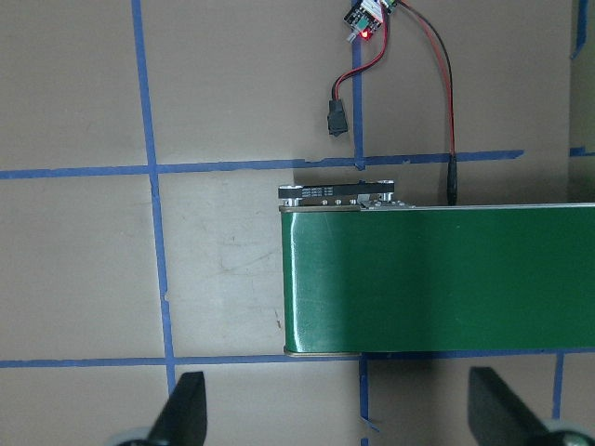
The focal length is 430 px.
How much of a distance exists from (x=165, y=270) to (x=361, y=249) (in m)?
0.246

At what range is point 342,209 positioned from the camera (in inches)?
16.85

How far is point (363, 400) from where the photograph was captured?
54.3cm

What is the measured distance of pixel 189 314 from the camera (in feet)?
1.747

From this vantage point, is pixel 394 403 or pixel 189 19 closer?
pixel 189 19

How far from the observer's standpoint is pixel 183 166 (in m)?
0.504

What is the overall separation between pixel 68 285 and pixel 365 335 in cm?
36.7

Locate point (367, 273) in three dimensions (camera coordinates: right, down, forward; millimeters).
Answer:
(67, 52, 435)

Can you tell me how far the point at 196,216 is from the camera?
0.513 meters

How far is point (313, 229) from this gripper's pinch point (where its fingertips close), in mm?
274

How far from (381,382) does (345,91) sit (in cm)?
35.6

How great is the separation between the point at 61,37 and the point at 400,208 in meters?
0.421

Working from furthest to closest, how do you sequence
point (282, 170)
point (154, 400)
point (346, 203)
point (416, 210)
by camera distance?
point (154, 400)
point (282, 170)
point (346, 203)
point (416, 210)

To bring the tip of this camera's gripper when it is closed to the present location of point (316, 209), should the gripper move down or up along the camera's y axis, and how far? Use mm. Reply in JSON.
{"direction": "up", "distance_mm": 71}

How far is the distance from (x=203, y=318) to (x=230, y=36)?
0.333 metres

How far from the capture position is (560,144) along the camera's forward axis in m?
0.488

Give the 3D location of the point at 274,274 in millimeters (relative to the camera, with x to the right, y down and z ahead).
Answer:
(-33, 64, 522)

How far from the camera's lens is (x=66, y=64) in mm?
489

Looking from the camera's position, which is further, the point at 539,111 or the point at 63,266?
the point at 63,266

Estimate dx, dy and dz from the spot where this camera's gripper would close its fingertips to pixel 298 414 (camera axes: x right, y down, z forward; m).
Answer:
(-0.015, 0.188, 0.389)

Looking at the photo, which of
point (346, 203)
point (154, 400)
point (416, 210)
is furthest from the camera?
point (154, 400)

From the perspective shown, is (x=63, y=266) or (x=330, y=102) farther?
(x=63, y=266)

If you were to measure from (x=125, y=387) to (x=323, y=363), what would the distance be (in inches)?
10.09

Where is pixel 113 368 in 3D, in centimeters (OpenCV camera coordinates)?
(-23.9, 18.6, 54.7)

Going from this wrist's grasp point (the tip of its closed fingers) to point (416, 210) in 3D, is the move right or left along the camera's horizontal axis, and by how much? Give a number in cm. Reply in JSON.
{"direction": "right", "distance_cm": 10.1}

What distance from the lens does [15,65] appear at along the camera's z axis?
0.490 m

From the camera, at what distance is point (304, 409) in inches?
21.59
